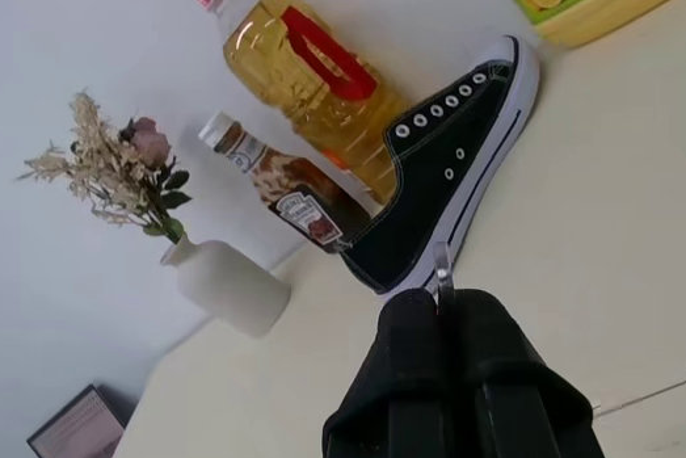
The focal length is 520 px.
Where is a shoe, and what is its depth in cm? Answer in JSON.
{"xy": [450, 143], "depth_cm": 41.7}
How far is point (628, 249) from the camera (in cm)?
28.1
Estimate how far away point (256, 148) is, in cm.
52.2
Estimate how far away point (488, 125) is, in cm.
42.8
